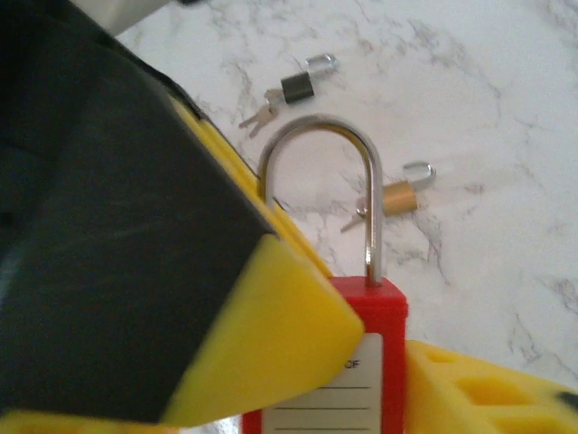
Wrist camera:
Which of the black padlock at (298,86) and the brass padlock at (400,195) is the camera farther from? Reply in plain English.
Between the black padlock at (298,86) and the brass padlock at (400,195), the greater distance from the camera belongs to the black padlock.
Camera distance of the spot at pixel (560,130) in inches? Reply in plain English.
In this image, the depth of the spot at pixel (560,130) is roughly 11 inches.
I'd like to know which is nearer the camera: the spot at pixel (73,410) or the spot at pixel (427,58). Reply in plain English.
Comparing how far the spot at pixel (73,410) and the spot at pixel (427,58) are from the camera, the nearer is the spot at pixel (73,410).
Judging from the image, how far is the brass padlock at (400,195) from the black padlock at (298,86) in inches? Reply in plain English.
Between the brass padlock at (400,195) and the black padlock at (298,86), the distance is 6 inches.
